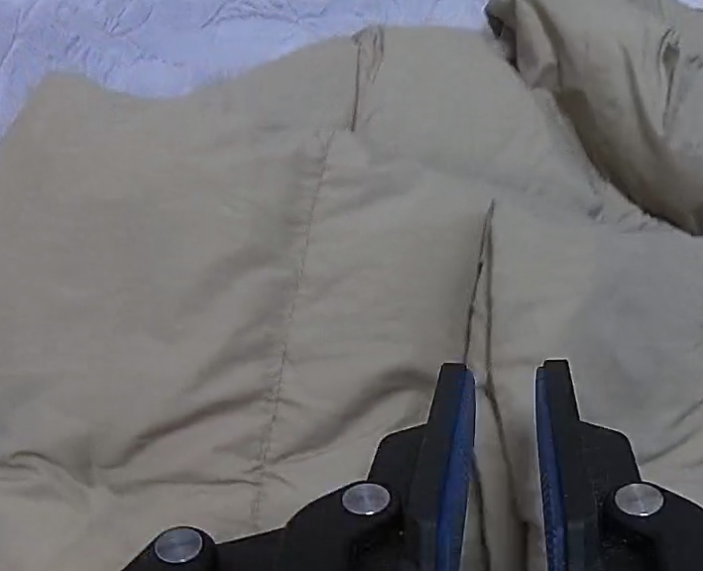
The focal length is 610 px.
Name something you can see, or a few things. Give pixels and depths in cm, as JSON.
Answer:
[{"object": "tan puffy coat", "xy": [263, 299], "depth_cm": 16.4}]

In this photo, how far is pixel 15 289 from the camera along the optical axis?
0.16 meters

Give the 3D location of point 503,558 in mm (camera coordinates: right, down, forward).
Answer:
(33, 66, 134)

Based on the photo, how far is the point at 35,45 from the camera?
0.741ft

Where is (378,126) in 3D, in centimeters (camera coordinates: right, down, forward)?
(0.8, -5.4, 20.6)

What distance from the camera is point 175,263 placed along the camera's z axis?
0.536ft

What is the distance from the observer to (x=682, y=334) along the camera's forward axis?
0.575 ft

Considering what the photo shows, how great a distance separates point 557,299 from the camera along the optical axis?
0.545 ft

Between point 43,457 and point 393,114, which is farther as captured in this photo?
point 393,114

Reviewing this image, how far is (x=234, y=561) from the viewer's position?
7.7 centimetres

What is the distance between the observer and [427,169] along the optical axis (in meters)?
0.19

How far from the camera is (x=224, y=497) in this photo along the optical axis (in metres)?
0.15

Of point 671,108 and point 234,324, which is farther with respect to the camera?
point 671,108

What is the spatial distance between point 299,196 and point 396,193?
0.094ft

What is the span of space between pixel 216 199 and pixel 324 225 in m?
0.03

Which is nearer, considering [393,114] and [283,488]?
[283,488]

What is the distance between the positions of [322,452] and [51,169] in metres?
0.12

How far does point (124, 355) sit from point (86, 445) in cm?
2.8
